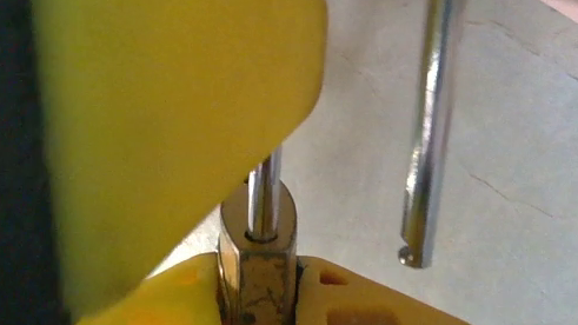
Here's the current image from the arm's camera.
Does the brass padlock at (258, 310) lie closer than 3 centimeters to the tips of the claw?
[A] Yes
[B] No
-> A
